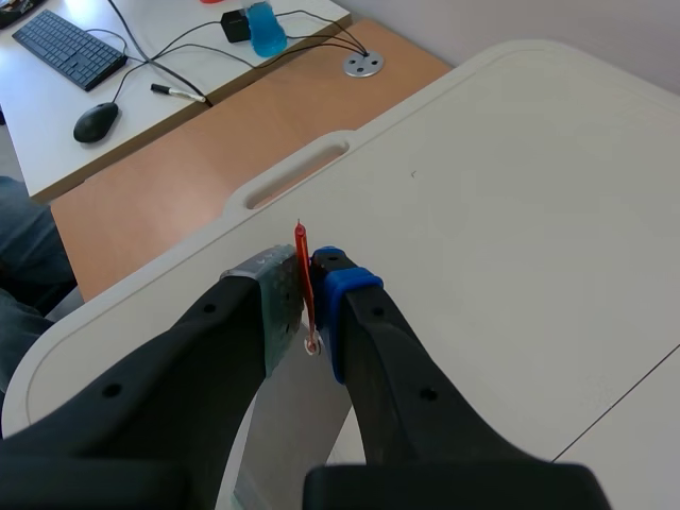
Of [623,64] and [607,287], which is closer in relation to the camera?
[607,287]

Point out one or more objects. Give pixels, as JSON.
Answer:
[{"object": "orange handle", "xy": [303, 256]}]

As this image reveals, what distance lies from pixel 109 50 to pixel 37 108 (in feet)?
0.637

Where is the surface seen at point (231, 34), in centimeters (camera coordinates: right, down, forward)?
(-23.4, -44.3, 83.8)

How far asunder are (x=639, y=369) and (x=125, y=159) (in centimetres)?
79.1

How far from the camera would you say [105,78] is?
864 mm

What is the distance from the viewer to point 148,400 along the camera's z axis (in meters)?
0.063

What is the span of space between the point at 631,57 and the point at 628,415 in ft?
1.386

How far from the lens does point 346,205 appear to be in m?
0.325

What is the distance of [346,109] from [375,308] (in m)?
0.664

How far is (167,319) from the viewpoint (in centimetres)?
29.7

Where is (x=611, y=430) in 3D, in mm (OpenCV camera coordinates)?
(143, 96, 220)

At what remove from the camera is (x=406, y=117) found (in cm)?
36.1

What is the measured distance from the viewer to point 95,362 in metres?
0.290

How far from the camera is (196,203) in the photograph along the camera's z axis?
0.657 m

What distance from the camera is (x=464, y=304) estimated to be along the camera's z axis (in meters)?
0.271

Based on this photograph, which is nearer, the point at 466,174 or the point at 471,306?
the point at 471,306

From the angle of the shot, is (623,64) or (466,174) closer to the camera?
(466,174)
